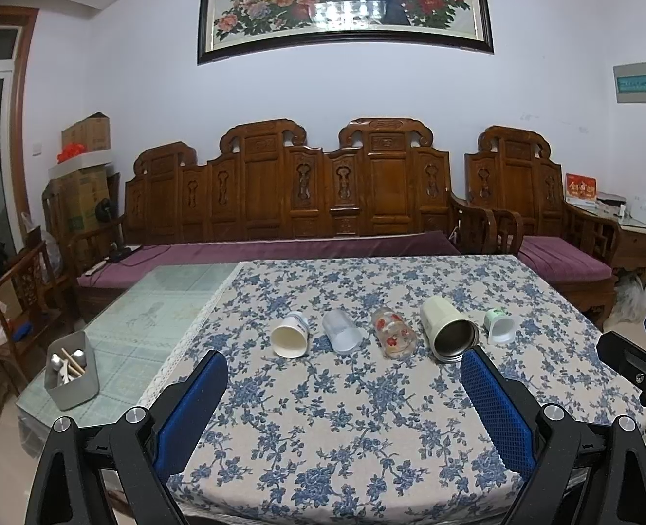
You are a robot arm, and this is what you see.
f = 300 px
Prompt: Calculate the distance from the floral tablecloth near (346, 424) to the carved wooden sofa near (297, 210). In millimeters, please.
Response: ~1372mm

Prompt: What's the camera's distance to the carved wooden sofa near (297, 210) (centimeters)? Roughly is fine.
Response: Estimated at 165cm.

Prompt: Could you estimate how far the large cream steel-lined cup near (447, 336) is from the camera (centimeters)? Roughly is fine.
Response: Close to 51cm.

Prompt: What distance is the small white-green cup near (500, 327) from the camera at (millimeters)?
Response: It's about 513mm away.

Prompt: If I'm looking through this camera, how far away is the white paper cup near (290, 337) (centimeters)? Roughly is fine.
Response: Estimated at 54cm.

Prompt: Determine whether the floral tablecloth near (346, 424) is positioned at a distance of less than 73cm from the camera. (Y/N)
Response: Y

